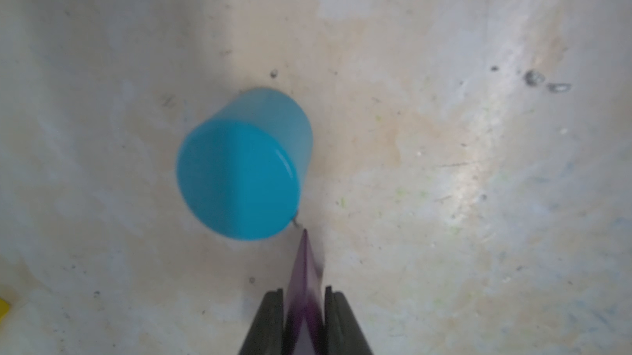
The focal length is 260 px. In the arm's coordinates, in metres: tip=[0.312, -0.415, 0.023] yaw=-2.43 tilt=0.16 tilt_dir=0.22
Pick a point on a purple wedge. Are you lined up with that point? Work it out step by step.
Purple wedge: at (305, 268)
Where the gripper would land: (299, 281)
Error right in the picture: about 0.003 m
Error up in the picture: about 0.016 m
Picture right, in the arm's axes = (cos(yaw), sin(yaw)) = (cos(-2.43), sin(-2.43)) = (-0.757, -0.653)
Picture up, in the arm's axes = (-sin(yaw), cos(yaw)) = (0.653, -0.757)
Move = error right * picture right + error up * picture up = 0.003 * (-0.757, -0.653) + 0.016 * (0.653, -0.757) = (0.008, -0.014) m
New position = tip + move = (0.312, -0.415) + (0.008, -0.014) = (0.320, -0.429) m
Length of the move = sqrt(0.008^2 + (-0.014)^2) = 0.016 m
Lined up (within 0.02 m)? 0.016 < 0.02, so yes
